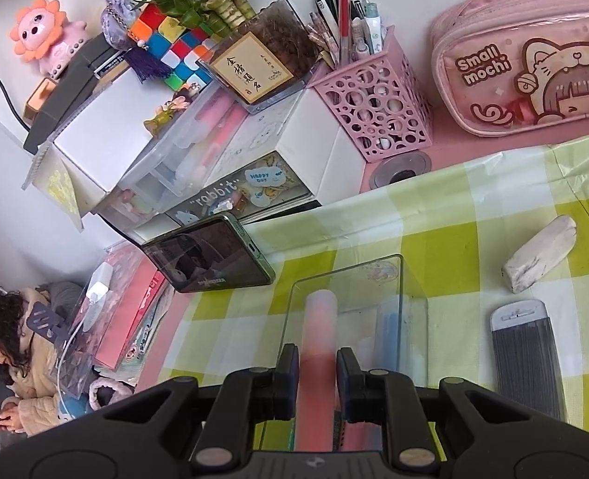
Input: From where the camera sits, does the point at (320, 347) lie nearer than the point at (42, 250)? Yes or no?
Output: yes
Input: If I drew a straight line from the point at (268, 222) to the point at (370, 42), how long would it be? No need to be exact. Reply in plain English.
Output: The direct distance between the point at (268, 222) and the point at (370, 42) works out to 163 millimetres.
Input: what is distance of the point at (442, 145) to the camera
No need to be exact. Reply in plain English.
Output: The point at (442, 145) sits 273 millimetres from the camera.
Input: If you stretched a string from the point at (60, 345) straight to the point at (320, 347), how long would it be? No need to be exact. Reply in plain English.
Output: The distance of the point at (60, 345) from the point at (320, 347) is about 647 millimetres.
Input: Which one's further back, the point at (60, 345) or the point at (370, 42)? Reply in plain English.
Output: Of the point at (60, 345) and the point at (370, 42), the one sitting further away is the point at (60, 345).
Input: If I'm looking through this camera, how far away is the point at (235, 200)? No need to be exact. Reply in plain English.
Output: The point at (235, 200) sits 272 millimetres from the camera.
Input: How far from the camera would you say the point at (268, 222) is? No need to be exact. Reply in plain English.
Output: The point at (268, 222) is at a depth of 273 millimetres.
